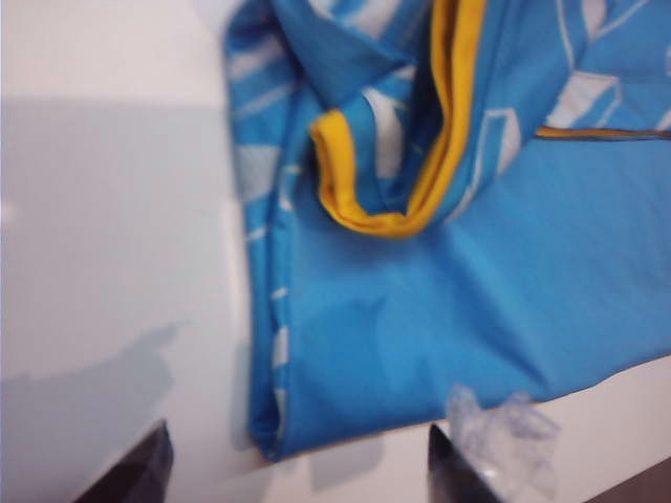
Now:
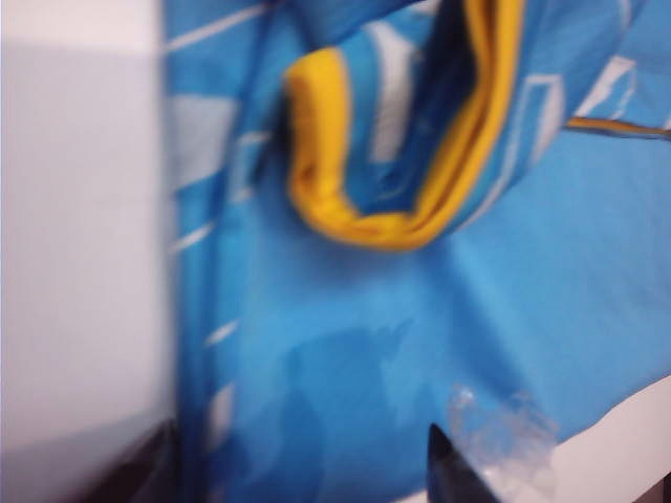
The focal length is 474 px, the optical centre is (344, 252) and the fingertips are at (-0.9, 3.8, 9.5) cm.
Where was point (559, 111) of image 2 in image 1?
[516, 134]
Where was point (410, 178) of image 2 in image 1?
[409, 187]
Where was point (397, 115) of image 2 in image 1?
[393, 146]
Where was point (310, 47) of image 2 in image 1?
[324, 109]
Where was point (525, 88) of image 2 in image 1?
[485, 120]
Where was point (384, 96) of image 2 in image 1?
[380, 135]
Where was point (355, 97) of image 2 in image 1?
[357, 138]
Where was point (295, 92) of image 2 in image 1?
[314, 139]
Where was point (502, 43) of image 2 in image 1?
[458, 95]
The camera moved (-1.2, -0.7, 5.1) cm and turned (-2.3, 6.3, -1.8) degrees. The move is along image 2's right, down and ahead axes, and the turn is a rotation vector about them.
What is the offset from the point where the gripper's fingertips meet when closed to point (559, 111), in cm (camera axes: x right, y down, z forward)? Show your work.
In image 1: (516, 134)
Lens distortion: small
Without the rotation = (516, 134) rotated by (2.3, -6.3, 1.8) degrees = (464, 122)
Parallax in x = 464 - 559 = -95 px
Pixels from centre = 464 - 344 = 120 px
Depth = (focal length * move right - pixels from centre * move ahead) / parallax = (474 * (-1.2) - 120 * 5.1) / (-95) = (-568.8 - 612) / (-95) = -1180.8 / (-95) = 12.4 cm
Right of the camera = (x - centre x) * depth / focal length = (559 - 344) * 12.4 / 474 = 5.6 cm
Down from the camera = (y - centre y) * depth / focal length = (111 - 252) * 12.4 / 474 = -3.7 cm
Offset = (right, down, depth) - fingertips = (5.6, -3.7, 12.4) - (-0.9, 3.8, 9.5) = (6.5, -7.5, 2.9) cm
Between the fingers? no
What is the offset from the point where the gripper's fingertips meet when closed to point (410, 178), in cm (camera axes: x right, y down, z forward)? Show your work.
In image 1: (409, 187)
Lens distortion: small
Without the rotation = (409, 187) rotated by (2.3, -6.3, 1.8) degrees = (359, 169)
Parallax in x = 359 - 410 = -51 px
Pixels from centre = 359 - 344 = 15 px
Depth = (focal length * move right - pixels from centre * move ahead) / parallax = (474 * (-1.2) - 15 * 5.1) / (-51) = (-568.8 - 76.5) / (-51) = -645.3 / (-51) = 12.7 cm
Right of the camera = (x - centre x) * depth / focal length = (410 - 344) * 12.7 / 474 = 1.8 cm
Down from the camera = (y - centre y) * depth / focal length = (178 - 252) * 12.7 / 474 = -2.0 cm
Offset = (right, down, depth) - fingertips = (1.8, -2.0, 12.7) - (-0.9, 3.8, 9.5) = (2.7, -5.8, 3.2) cm
Between the fingers? no
